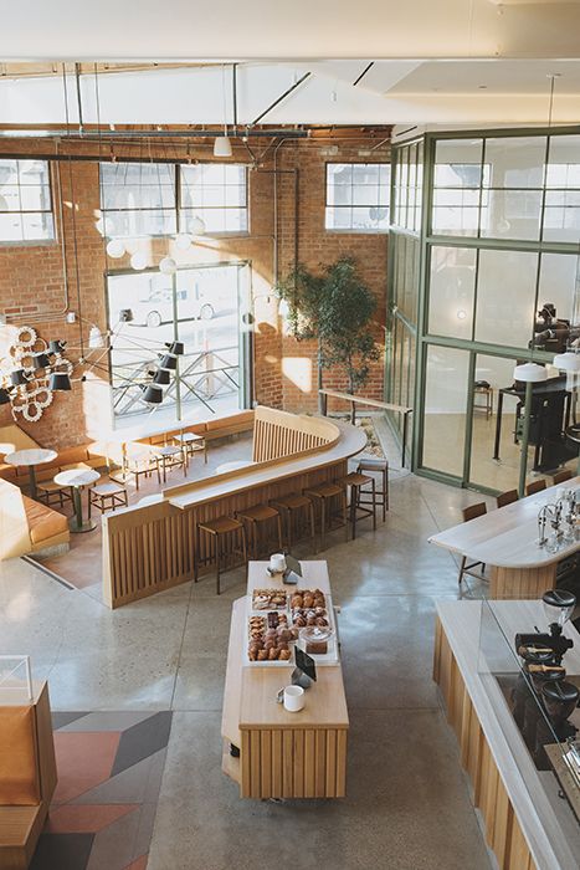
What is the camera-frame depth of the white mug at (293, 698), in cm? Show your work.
Edge pixels: (293, 685), (293, 713)
True span parallel to the image plane ≈ 17.9 cm
Span in the image = 713 − 685 = 28 px
Focal length ≈ 880 px
Distance = focal length × true span / span in the image = 880 × 17.9 / 28 = 562.6 cm
